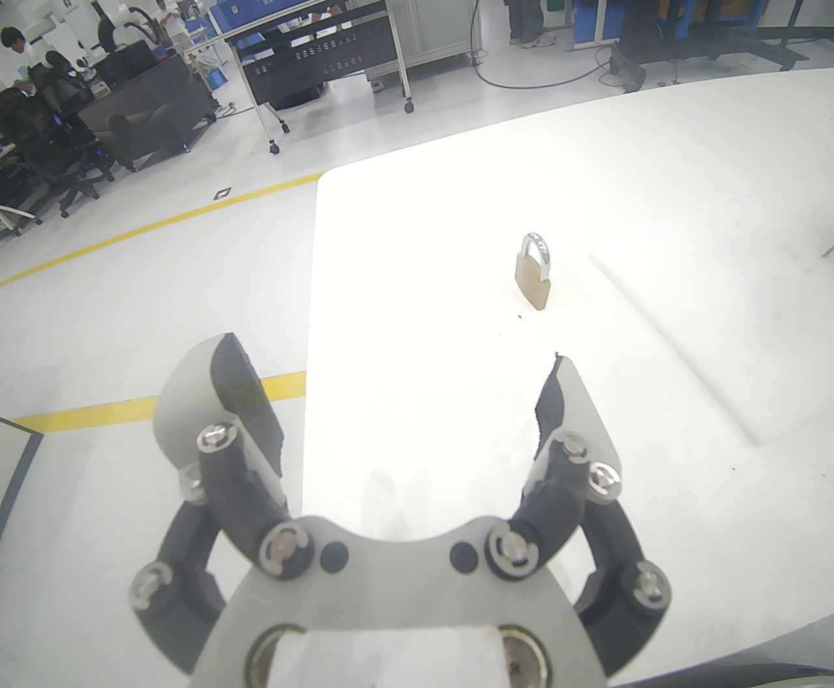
Query: Looking at this picture, how long is the lock @ (535, 272)?
Result: 6.4 centimeters
Query: Distance of the lock @ (535, 272) from the lens?
Result: 26.0 centimeters
